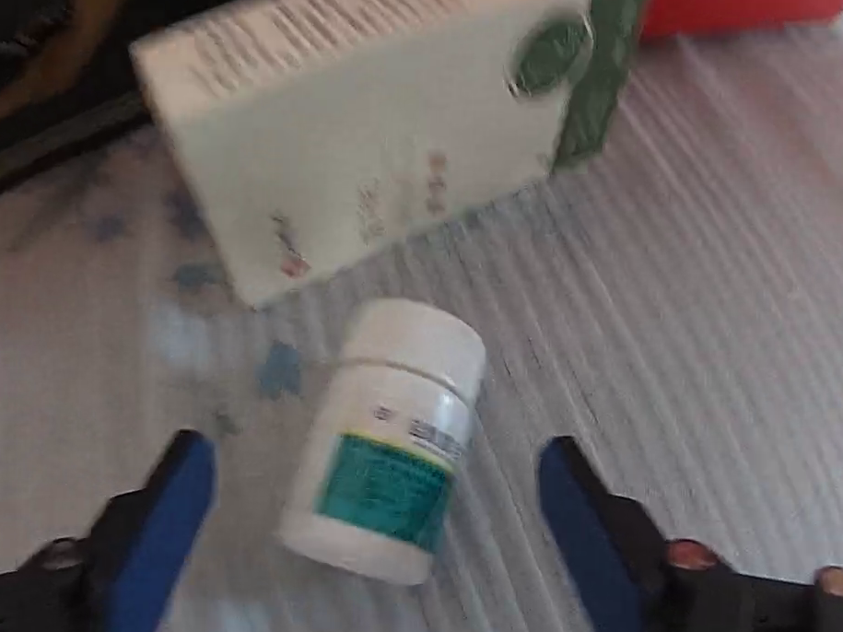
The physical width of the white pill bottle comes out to 32 millimeters.
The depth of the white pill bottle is 113 millimeters.
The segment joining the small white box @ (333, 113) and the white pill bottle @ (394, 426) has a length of 68 millimeters.
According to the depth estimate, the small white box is 120 millimeters from the camera.
